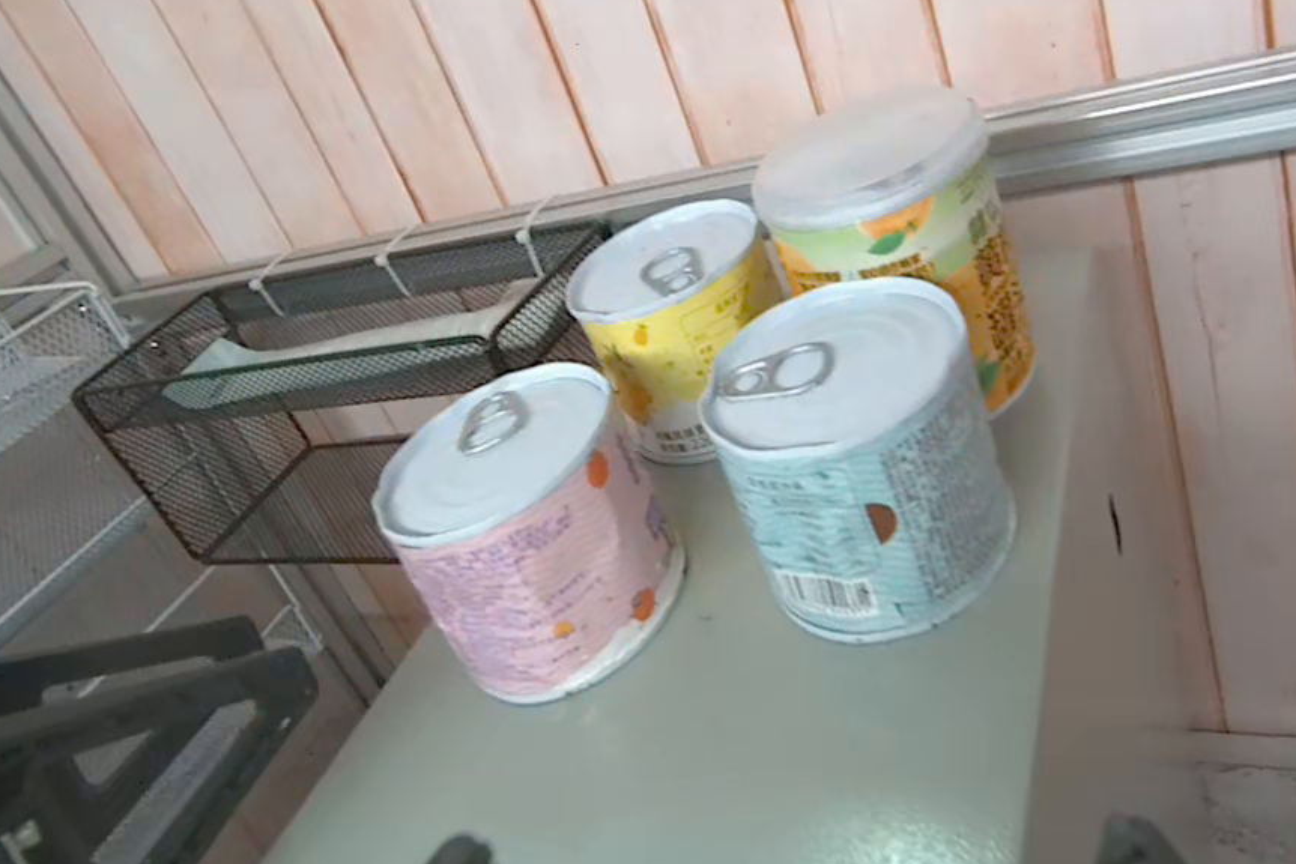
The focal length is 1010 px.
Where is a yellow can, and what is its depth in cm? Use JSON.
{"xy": [671, 283], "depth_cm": 35.0}
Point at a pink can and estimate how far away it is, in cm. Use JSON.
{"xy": [520, 514], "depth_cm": 26.9}
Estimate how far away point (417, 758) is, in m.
0.29
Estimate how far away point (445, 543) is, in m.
0.27
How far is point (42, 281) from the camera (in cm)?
70.6
